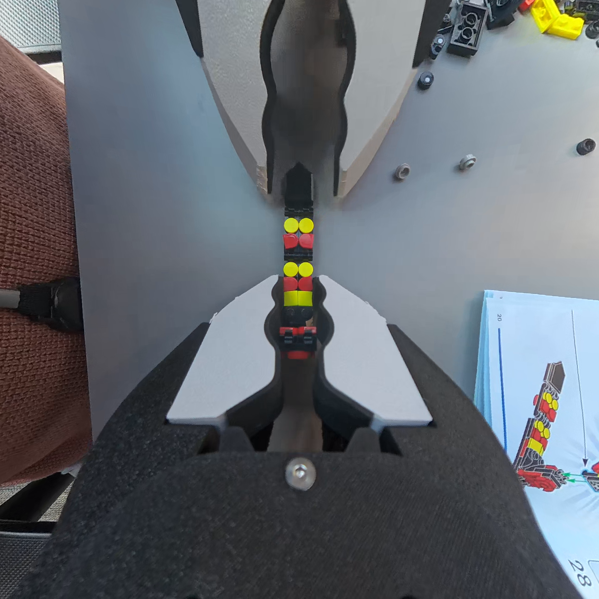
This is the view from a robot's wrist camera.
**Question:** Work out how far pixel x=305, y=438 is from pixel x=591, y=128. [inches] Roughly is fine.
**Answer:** 10 inches

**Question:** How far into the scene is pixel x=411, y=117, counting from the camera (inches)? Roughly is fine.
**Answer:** 6 inches

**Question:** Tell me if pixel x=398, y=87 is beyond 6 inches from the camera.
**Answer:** no

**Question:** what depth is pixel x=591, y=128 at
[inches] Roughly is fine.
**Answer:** 6 inches

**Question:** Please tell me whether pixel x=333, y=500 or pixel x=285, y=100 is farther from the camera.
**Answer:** pixel x=285, y=100

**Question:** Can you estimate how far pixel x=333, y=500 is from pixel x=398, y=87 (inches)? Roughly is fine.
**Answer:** 5 inches

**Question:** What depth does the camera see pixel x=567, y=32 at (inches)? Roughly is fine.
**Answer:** 6 inches

